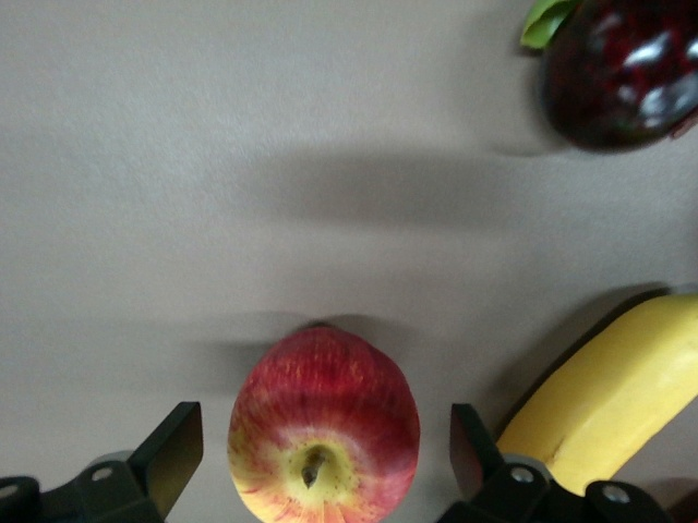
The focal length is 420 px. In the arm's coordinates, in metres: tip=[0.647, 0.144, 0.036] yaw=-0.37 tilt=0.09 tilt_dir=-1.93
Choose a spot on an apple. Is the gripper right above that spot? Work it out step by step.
Apple: at (324, 428)
Spot straight below the gripper: (325, 425)
Error right in the picture ≈ 0.002 m
Error up in the picture ≈ 0.015 m
Picture right, in the arm's axes = (cos(yaw), sin(yaw)) = (cos(-0.37), sin(-0.37)) = (0.932, -0.362)
Picture up, in the arm's axes = (-sin(yaw), cos(yaw)) = (0.362, 0.932)
Move = error right * picture right + error up * picture up = 0.002 * (0.932, -0.362) + 0.015 * (0.362, 0.932) = (0.007, 0.013) m
Target = tip + move = (0.647, 0.144) + (0.007, 0.013) = (0.654, 0.157) m
Length of the move = sqrt(0.007^2 + 0.013^2) = 0.015 m
Lined up (within 0.02 m)? 0.015 < 0.02, so yes
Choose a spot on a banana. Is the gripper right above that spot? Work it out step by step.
Banana: at (610, 408)
Spot straight below the gripper: (325, 425)
Error right in the picture ≈ 0.114 m
Error up in the picture ≈ 0.002 m
Picture right, in the arm's axes = (cos(yaw), sin(yaw)) = (cos(-0.37), sin(-0.37)) = (0.932, -0.362)
Picture up, in the arm's axes = (-sin(yaw), cos(yaw)) = (0.362, 0.932)
Move = error right * picture right + error up * picture up = 0.114 * (0.932, -0.362) + 0.002 * (0.362, 0.932) = (0.107, -0.039) m
Target = tip + move = (0.647, 0.144) + (0.107, -0.039) = (0.754, 0.105) m
Length of the move = sqrt(0.107^2 + (-0.039)^2) = 0.114 m
Lined up (within 0.02 m)? 0.114 >= 0.02, so no
